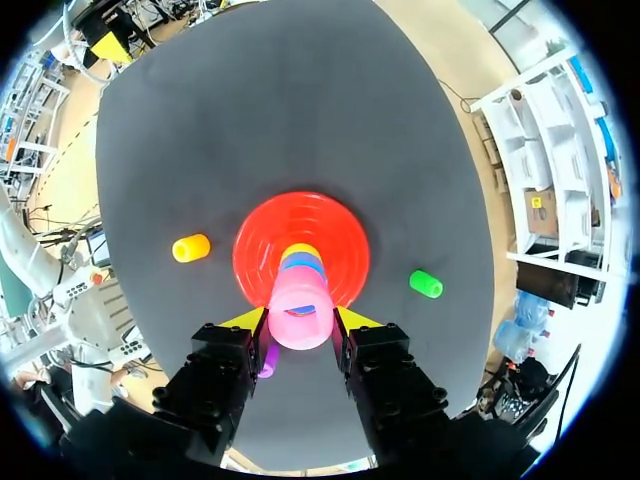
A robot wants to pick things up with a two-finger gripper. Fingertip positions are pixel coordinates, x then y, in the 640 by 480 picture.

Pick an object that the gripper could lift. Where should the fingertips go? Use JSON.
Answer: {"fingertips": [[190, 228], [199, 265]]}

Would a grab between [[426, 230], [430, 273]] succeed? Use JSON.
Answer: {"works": false, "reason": "finger_hits_object"}

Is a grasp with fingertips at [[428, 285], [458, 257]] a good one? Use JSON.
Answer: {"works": false, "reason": "finger_hits_object"}

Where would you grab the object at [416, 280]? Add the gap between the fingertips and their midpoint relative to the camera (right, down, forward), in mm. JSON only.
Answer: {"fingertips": [[415, 297], [431, 267]], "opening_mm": 47, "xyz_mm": [160, 68, 256]}

